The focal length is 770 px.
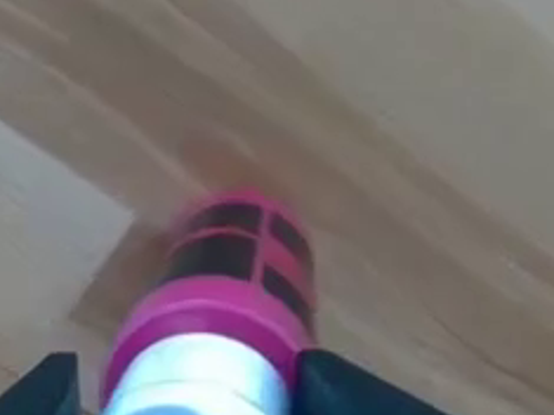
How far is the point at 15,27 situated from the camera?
167 mm

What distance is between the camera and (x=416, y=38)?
0.186 m

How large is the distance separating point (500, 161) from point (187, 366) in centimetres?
12.5

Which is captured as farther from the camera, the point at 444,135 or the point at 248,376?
the point at 444,135

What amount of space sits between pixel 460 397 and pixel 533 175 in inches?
2.39

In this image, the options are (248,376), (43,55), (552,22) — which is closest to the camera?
(248,376)

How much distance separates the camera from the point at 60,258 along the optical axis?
0.182 m

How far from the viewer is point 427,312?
0.673 ft

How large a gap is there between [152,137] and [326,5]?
1.94 inches

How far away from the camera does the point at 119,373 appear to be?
104 millimetres

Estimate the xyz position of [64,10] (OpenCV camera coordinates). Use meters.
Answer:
(-0.048, -0.044, 0.169)

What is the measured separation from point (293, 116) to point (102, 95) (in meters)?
0.045

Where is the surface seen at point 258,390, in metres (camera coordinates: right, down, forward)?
(-0.003, 0.023, 0.097)

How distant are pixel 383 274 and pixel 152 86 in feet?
0.245

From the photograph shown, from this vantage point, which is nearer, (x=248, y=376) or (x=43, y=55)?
(x=248, y=376)

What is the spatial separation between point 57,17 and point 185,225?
57mm

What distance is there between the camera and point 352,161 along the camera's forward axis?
0.191m

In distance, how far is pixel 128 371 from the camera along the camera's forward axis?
0.101 m

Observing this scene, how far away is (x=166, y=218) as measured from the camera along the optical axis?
18.5 cm

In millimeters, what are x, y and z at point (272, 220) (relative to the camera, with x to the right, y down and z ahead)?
(-2, 3, 170)

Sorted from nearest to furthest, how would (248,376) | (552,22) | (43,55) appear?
(248,376) → (43,55) → (552,22)

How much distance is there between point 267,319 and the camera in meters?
0.109
